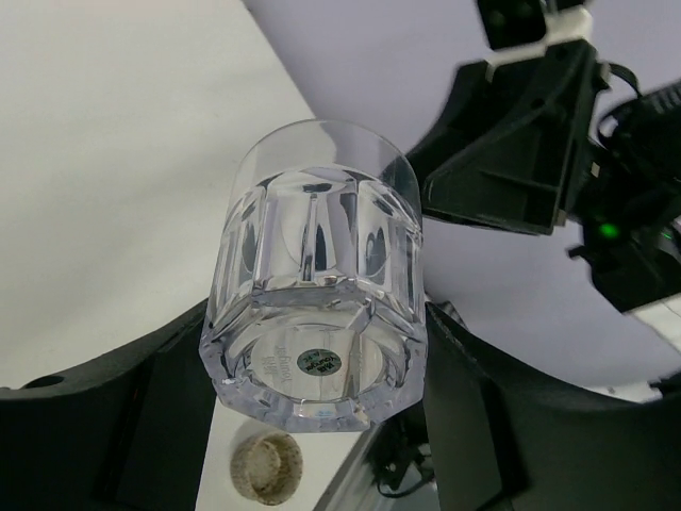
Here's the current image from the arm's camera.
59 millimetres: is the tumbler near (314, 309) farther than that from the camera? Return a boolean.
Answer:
True
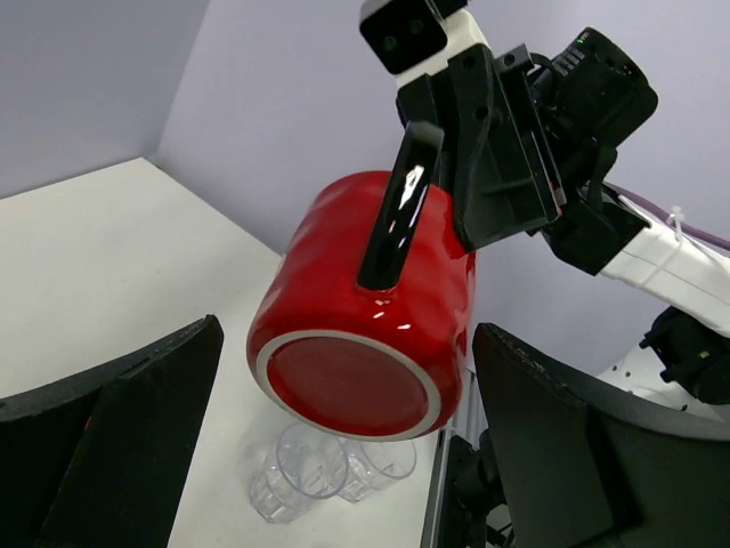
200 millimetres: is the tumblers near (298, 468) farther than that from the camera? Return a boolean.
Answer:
True
